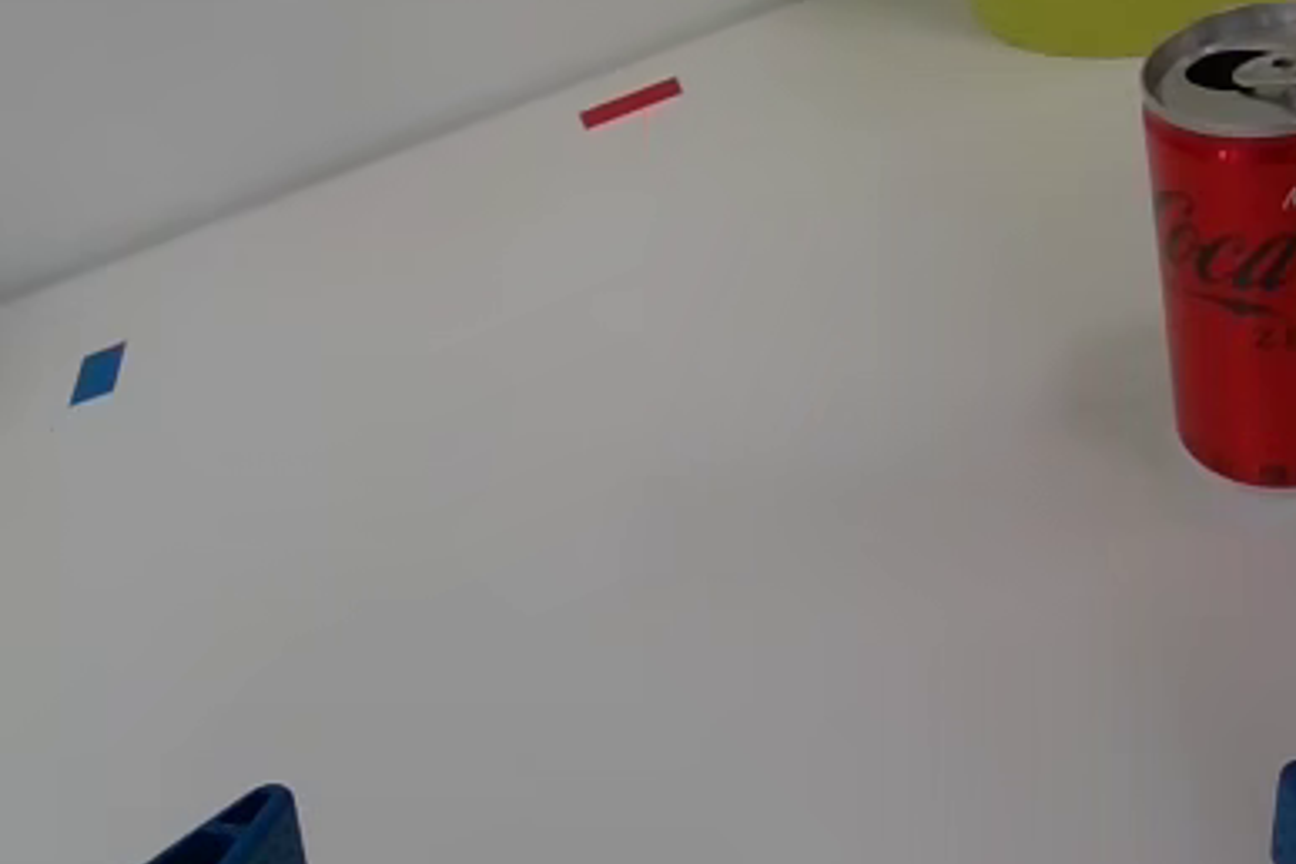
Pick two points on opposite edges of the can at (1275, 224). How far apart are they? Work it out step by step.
Real size ≈ 10.8 cm
Endpoints: (1275, 5), (1275, 487)
Size in pixels = 487 − 5 = 482 px
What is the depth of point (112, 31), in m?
0.556
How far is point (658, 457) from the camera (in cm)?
39.0
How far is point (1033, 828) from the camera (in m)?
0.260
